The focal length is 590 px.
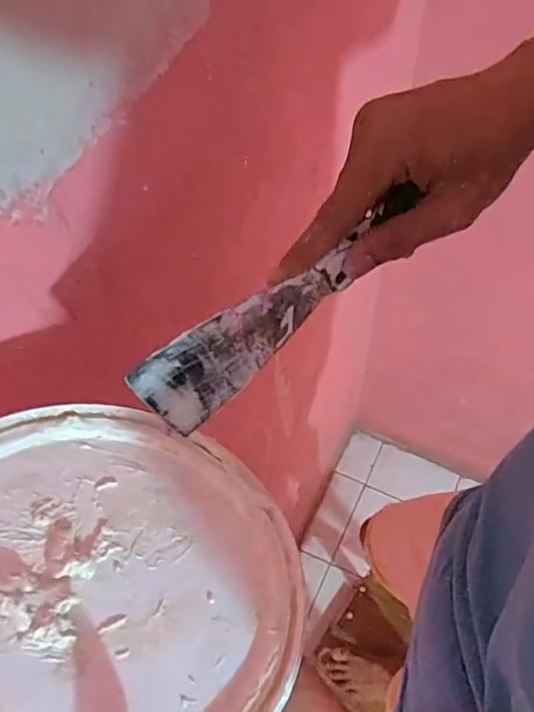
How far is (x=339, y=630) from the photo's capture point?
1.21 meters

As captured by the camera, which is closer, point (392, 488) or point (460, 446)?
point (460, 446)

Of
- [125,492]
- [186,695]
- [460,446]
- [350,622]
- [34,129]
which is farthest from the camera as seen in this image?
[460,446]

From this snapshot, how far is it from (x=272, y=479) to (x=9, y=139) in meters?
1.29

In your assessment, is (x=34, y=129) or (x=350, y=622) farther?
(x=350, y=622)

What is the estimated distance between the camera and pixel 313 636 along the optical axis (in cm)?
186.5

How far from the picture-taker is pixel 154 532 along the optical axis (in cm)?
27.7

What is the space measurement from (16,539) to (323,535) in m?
1.91

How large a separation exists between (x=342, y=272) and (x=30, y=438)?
17.1 centimetres

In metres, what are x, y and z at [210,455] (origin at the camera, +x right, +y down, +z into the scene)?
(-0.029, 0.053, 0.312)

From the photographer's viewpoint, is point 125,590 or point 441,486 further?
point 441,486

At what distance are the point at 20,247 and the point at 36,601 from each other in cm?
19.8

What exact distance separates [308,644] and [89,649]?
73.23 inches

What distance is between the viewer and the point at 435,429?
1867mm

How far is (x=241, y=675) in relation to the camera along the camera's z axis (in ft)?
0.79

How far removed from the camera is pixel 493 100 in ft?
0.98

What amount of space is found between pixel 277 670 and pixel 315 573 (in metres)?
1.86

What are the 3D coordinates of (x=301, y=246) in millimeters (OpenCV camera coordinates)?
(18, -53, 294)

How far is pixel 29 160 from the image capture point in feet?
1.08

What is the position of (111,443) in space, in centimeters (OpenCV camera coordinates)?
(-7.7, 4.4, 30.3)

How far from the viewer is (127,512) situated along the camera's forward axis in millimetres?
280

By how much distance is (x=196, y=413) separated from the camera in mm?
310

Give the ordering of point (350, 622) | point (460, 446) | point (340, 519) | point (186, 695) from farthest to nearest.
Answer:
point (340, 519)
point (460, 446)
point (350, 622)
point (186, 695)
